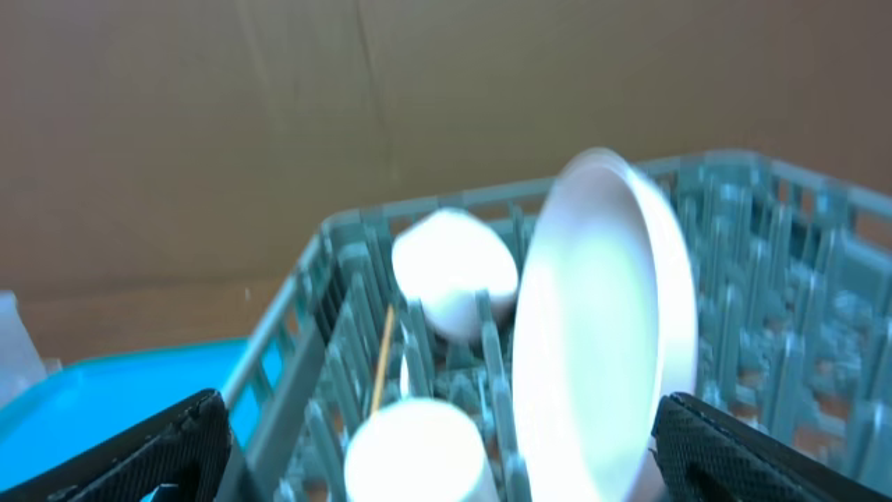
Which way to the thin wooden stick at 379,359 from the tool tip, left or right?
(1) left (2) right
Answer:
1
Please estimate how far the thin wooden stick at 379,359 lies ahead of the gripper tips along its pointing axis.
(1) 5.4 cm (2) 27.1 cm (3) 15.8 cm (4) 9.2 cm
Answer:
2
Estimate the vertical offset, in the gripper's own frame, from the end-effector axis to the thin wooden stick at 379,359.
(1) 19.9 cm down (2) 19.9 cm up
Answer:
1
